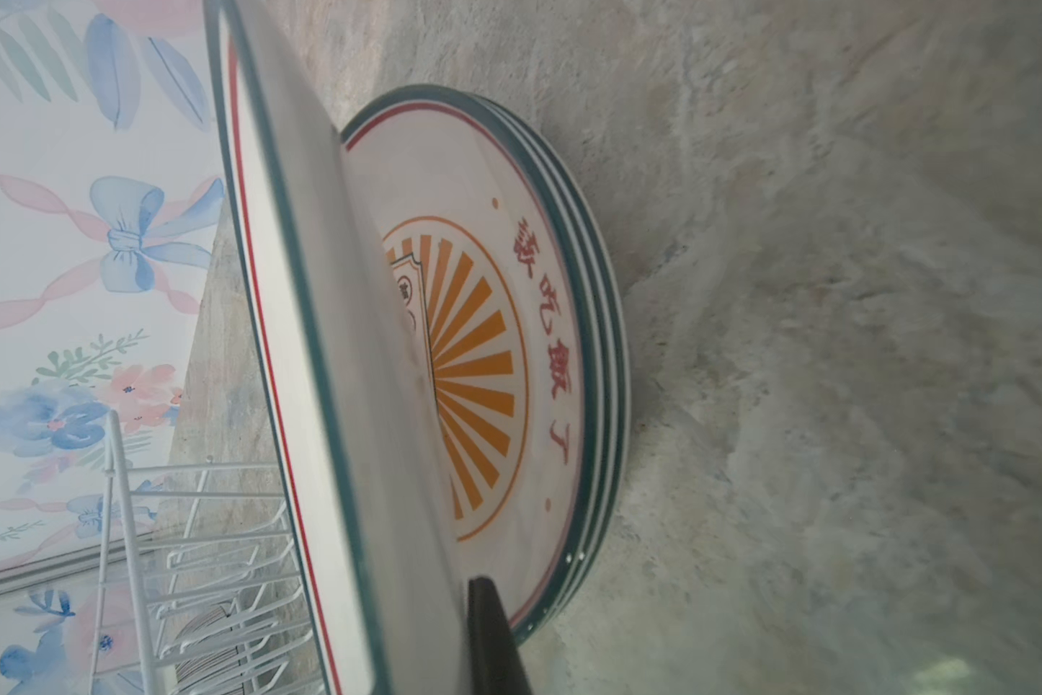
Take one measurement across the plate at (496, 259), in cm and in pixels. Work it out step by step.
True span ≈ 14.2 cm
Edge pixels: (440, 87), (582, 580)
Apparent span = sqrt((582 - 440)^2 + (580 - 87)^2) = 513 px
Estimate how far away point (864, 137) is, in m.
0.105
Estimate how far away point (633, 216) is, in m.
0.147
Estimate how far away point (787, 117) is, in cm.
11.6
